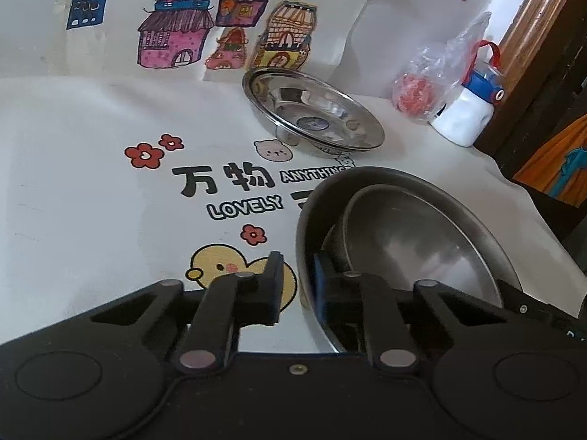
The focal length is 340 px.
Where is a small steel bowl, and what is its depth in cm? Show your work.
Pixel: (295, 106)
Edge pixels: (243, 90), (383, 140)
Size in pixels = sqrt((383 - 243)**2 + (140 - 90)**2) = 149 px
Real size ~ 16.4 cm
Distance from the camera = focal length * real size / size in pixels = 340 * 16.4 / 149 = 37.4 cm
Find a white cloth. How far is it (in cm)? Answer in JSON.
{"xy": [65, 229], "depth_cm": 17.7}
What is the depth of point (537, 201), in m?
1.003
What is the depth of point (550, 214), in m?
1.083
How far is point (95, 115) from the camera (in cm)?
26.1
